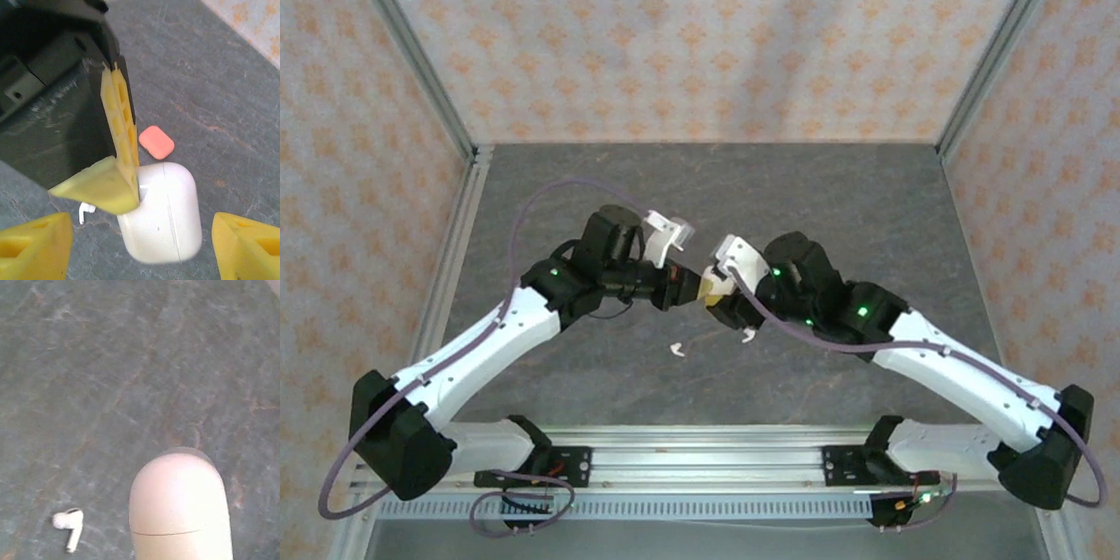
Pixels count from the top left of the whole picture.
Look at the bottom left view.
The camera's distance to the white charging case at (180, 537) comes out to 79 mm.
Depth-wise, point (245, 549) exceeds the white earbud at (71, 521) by 81 mm.
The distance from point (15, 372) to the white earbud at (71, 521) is 133 mm.
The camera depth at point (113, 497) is 351 mm.
